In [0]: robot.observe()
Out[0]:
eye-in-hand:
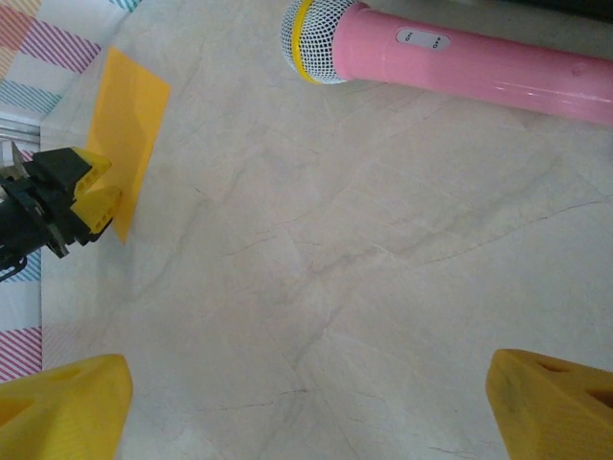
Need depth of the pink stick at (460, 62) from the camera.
16.6 centimeters.
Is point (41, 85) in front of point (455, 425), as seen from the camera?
No.
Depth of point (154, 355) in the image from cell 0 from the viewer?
39.2 centimeters.
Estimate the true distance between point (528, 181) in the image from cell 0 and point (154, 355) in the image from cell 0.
37.2 centimeters.
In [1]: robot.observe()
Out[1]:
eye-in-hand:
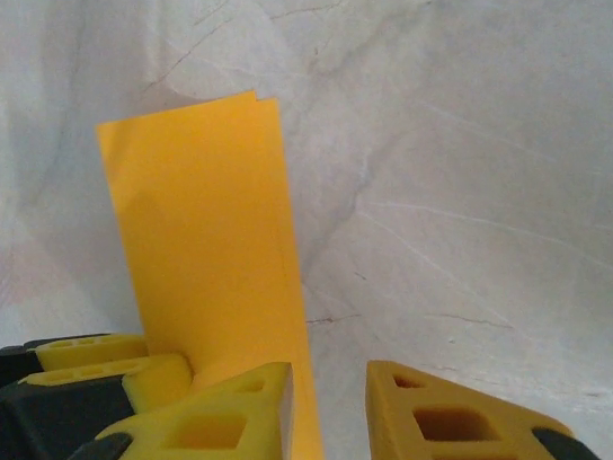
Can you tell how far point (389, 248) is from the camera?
13.2 centimeters.
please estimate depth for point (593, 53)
8.8 centimeters.
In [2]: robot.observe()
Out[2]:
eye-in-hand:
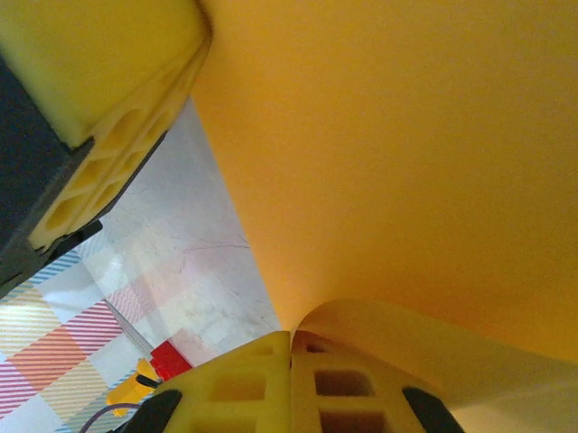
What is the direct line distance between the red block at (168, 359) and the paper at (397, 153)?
33.0 centimeters.
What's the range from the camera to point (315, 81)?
6.5 centimeters.
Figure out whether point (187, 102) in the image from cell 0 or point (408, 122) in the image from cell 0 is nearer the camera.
Point (408, 122) in the image from cell 0.
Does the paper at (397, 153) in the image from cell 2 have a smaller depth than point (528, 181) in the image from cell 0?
Yes.
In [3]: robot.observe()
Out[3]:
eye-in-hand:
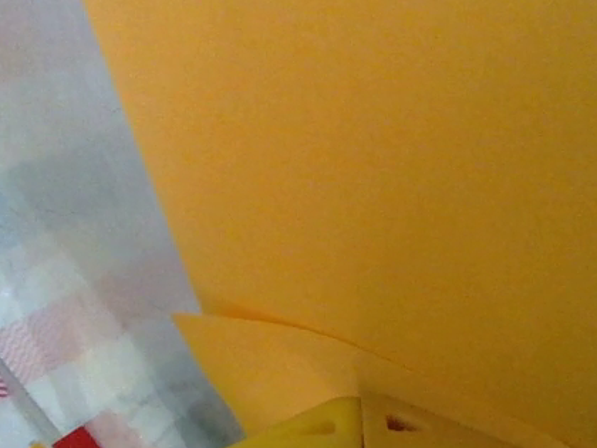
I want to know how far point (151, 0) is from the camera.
9.7 centimeters.
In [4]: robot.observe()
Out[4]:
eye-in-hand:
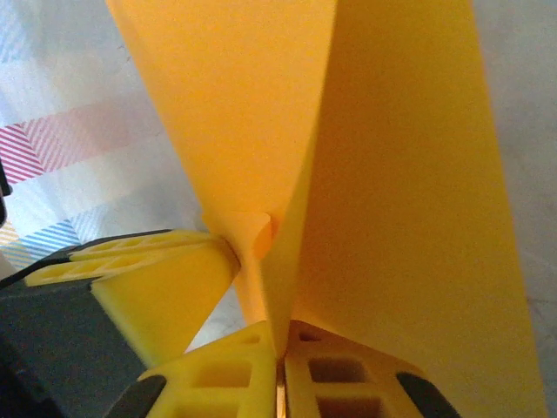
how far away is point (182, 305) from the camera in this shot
10.3 centimeters.
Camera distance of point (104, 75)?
14.7 centimeters.
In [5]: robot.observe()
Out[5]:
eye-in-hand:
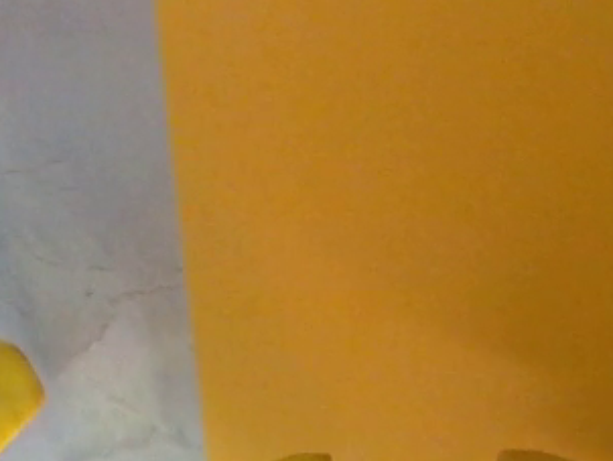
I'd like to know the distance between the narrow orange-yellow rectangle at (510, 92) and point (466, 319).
3.6 centimeters.
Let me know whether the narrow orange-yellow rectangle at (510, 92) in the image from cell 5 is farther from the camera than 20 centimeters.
No.
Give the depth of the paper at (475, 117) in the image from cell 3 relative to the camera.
6.0 centimeters.
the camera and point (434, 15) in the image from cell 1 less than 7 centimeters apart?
No.
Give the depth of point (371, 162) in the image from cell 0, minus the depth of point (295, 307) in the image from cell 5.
8.2 centimeters.
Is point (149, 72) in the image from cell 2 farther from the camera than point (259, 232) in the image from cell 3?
No.
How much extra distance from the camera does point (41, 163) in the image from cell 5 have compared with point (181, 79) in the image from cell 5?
4.7 centimeters.
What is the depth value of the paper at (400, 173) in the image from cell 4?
5.9 centimeters.
